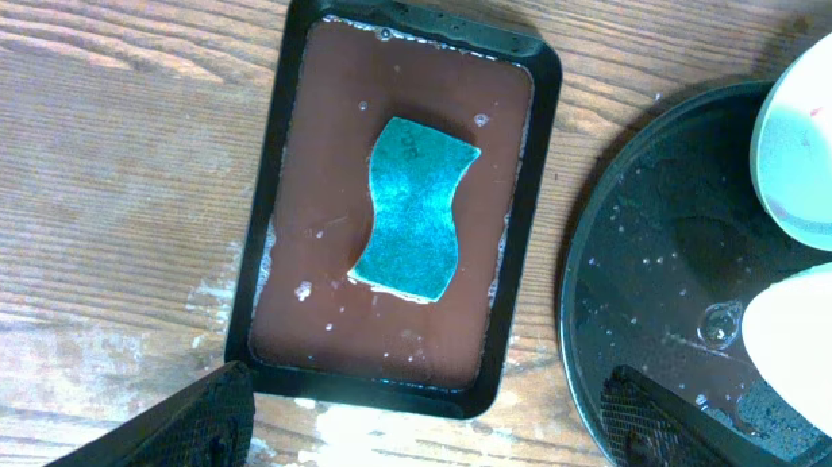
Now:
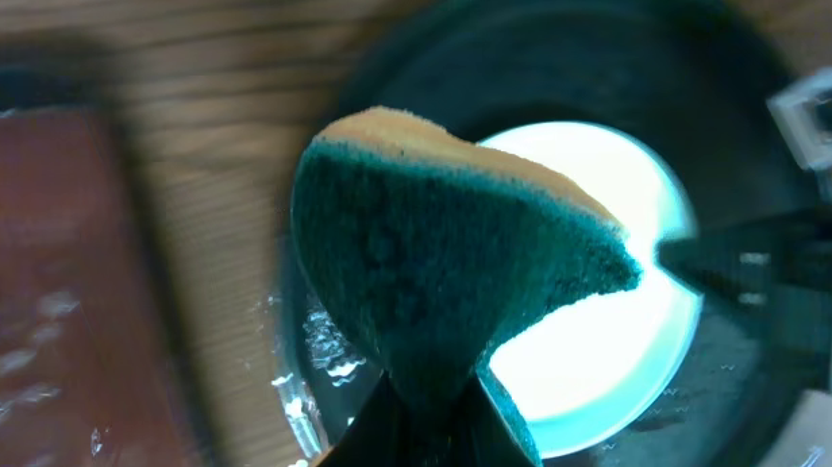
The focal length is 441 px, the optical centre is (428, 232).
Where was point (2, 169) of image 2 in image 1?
[458, 83]
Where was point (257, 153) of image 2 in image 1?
[580, 129]
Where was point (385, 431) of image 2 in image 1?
on the gripper
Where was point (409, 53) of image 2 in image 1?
[690, 106]
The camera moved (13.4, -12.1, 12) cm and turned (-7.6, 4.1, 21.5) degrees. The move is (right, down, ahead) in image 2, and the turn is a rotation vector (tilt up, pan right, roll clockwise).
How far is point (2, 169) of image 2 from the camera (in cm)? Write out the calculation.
Same point in image 1: (458, 83)
Lens distortion: small
Without the rotation = (458, 83) rotated by (7.6, -4.1, -21.5) degrees = (357, 21)
Disparity in x = 357 - 2 = 355 px
Pixels from centre = 357 - 428 = -71 px
Depth = (focal length * move right - pixels from centre * move ahead) / disparity = (441 * 13.4 - (-71) * 12) / 355 = (5909.4 - (-852)) / 355 = 6761.4 / 355 = 19.0 cm
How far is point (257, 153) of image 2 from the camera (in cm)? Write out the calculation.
Same point in image 1: (580, 129)
Lens distortion: small
Without the rotation = (580, 129) rotated by (7.6, -4.1, -21.5) degrees = (492, 24)
Disparity in x = 492 - 257 = 235 px
Pixels from centre = 492 - 428 = 64 px
Depth = (focal length * move right - pixels from centre * move ahead) / disparity = (441 * 13.4 - 64 * 12) / 235 = (5909.4 - 768) / 235 = 5141.4 / 235 = 21.9 cm
